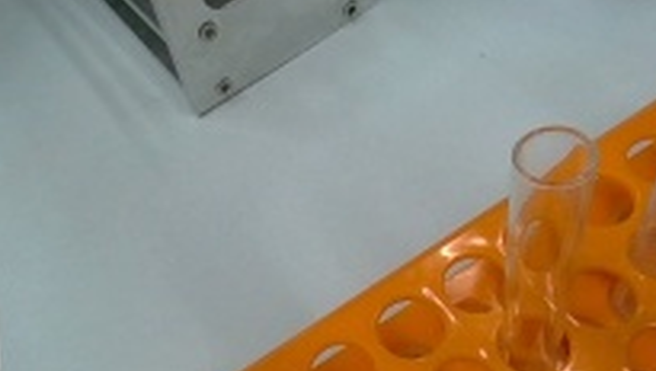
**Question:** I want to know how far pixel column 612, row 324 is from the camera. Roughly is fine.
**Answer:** 185 millimeters

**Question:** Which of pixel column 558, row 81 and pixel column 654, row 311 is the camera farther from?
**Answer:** Pixel column 558, row 81

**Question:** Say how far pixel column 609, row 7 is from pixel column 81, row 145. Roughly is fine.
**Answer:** 240 millimeters

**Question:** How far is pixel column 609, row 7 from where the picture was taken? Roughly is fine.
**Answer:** 323 millimeters

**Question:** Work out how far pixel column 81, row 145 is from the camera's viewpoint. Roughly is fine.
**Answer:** 313 millimeters

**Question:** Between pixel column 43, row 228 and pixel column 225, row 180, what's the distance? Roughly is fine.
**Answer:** 81 millimeters

